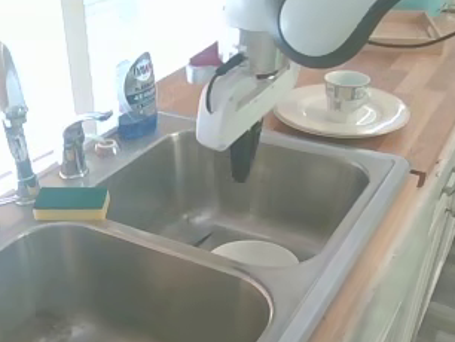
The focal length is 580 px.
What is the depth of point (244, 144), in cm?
75.0
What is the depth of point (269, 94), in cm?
73.3
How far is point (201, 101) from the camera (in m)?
0.655
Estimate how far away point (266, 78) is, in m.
0.683
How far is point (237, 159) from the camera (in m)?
0.778
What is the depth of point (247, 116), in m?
0.702
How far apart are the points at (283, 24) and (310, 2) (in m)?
0.031
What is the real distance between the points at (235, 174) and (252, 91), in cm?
14.1
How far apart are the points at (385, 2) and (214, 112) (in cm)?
21.5
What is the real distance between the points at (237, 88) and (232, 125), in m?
0.045
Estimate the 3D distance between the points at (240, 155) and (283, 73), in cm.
11.7
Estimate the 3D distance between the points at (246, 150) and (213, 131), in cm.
10.6
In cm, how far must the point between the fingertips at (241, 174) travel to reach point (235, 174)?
1.1
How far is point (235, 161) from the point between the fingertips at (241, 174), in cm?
3.1
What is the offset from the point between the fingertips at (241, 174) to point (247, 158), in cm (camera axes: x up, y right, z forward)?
1.8, 0.4, -3.6
